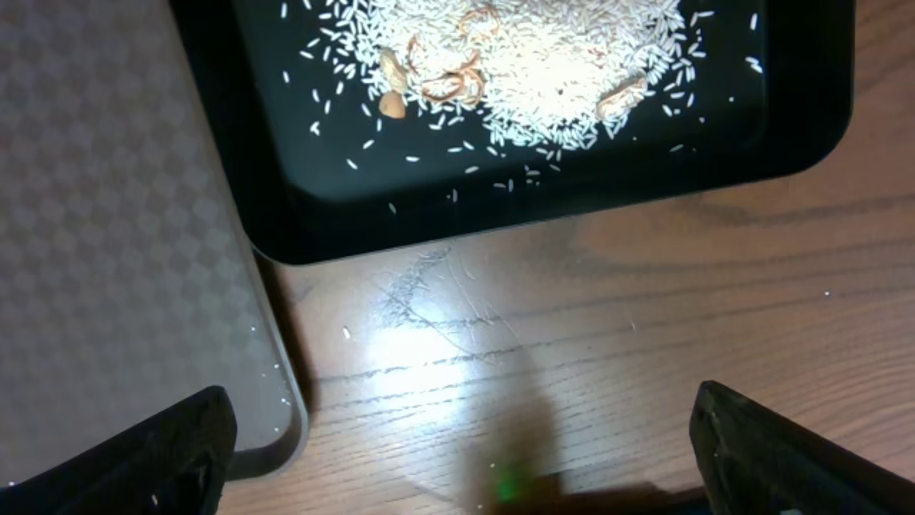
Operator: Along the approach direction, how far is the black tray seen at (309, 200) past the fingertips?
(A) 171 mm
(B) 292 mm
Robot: (A) 171 mm
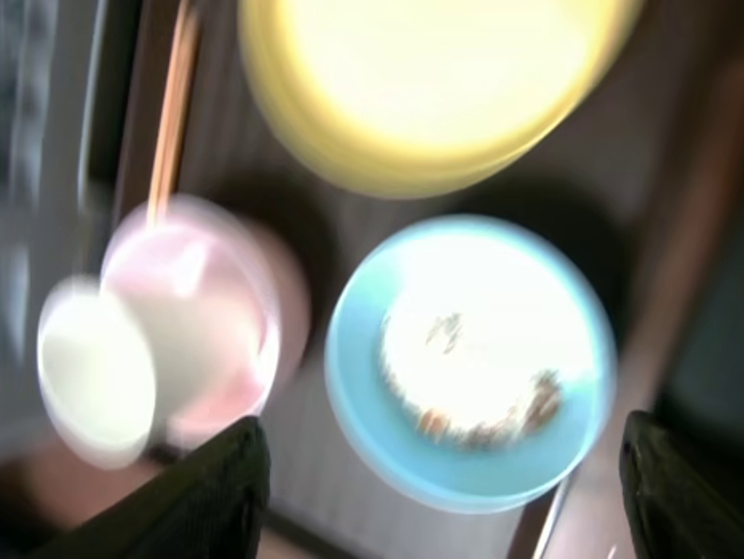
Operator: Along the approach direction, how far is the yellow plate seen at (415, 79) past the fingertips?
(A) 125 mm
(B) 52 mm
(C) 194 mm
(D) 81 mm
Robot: (C) 194 mm
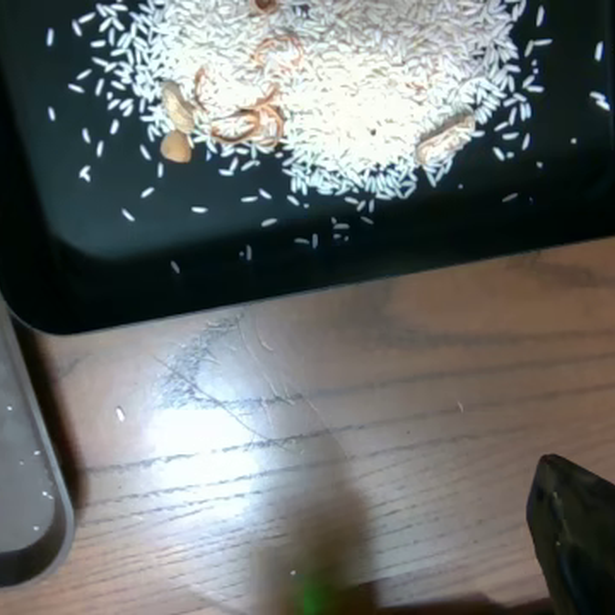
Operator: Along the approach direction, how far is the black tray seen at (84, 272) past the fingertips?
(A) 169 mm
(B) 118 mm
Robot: (A) 169 mm
